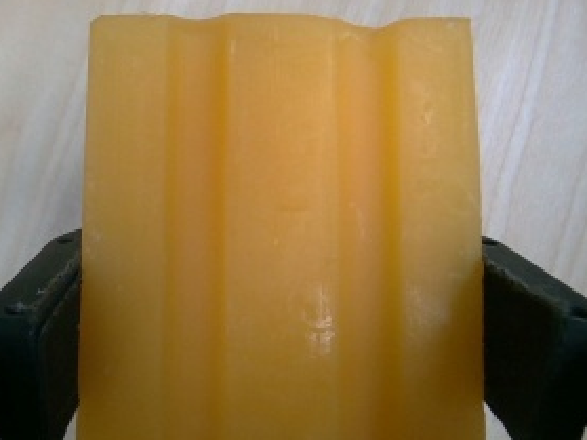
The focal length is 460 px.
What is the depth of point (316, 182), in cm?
7.5
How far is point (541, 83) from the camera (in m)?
0.15
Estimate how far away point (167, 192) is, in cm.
7.6
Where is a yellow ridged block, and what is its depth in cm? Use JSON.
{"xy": [282, 312], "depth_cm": 7.4}
